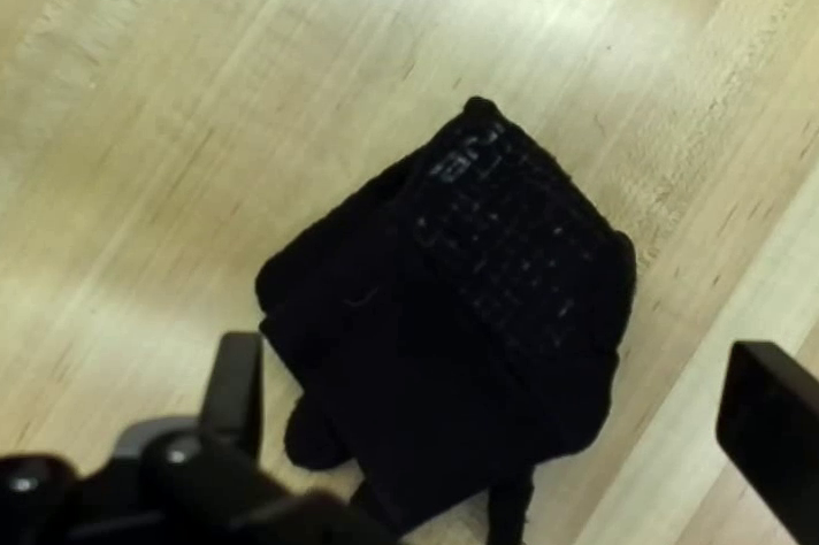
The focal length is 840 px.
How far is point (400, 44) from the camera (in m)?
0.27
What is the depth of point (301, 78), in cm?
27.4
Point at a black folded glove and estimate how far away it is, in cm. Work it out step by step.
Position in the image: (457, 354)
Endpoints: (335, 469), (584, 196)
Span in pixels = sqrt((584 - 335)^2 + (469 - 196)^2) = 369 px
True span ≈ 11.2 cm
Depth = focal length * true span / span in pixels = 840 * 11.2 / 369 = 25.5 cm
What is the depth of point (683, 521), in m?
0.26
